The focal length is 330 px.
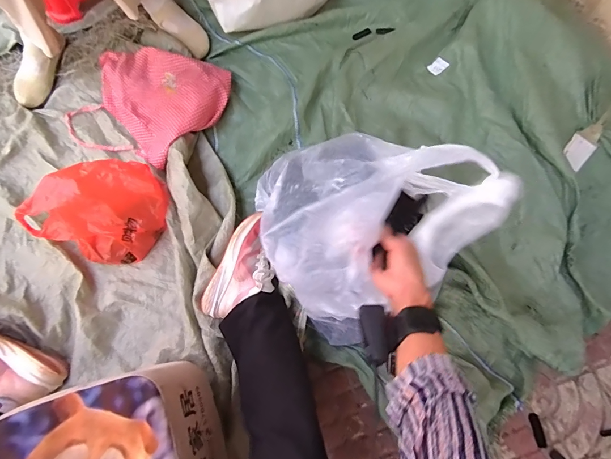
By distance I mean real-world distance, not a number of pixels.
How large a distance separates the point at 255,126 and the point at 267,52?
0.895 ft

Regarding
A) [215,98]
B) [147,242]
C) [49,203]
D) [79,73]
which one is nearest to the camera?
[49,203]

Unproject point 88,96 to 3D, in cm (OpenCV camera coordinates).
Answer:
(-58.7, -35.9, 88.1)

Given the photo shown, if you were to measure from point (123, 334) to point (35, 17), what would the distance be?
0.753 m

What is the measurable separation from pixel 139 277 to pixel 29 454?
0.362 meters

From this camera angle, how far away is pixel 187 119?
30.50 inches

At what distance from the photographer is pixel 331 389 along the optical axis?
0.671 m

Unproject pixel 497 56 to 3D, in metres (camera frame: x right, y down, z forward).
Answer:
(0.465, -0.419, 0.812)

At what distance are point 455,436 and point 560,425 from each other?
1.747 ft

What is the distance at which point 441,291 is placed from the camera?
2.179ft

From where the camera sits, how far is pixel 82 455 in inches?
16.19

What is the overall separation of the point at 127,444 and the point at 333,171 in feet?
1.763

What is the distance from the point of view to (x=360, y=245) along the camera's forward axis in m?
0.467

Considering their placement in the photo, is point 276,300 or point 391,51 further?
point 391,51

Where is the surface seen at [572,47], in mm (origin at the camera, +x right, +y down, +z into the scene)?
(626, -428, 790)

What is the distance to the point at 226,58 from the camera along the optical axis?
3.041 ft

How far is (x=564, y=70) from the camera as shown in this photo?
79.3cm

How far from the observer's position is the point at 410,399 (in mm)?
335

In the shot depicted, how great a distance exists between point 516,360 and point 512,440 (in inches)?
5.71

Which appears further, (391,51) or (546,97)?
(391,51)

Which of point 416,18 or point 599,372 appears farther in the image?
point 416,18

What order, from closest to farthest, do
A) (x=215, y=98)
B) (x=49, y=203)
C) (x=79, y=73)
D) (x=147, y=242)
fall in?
1. (x=49, y=203)
2. (x=147, y=242)
3. (x=215, y=98)
4. (x=79, y=73)

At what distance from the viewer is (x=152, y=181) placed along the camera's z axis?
2.367ft
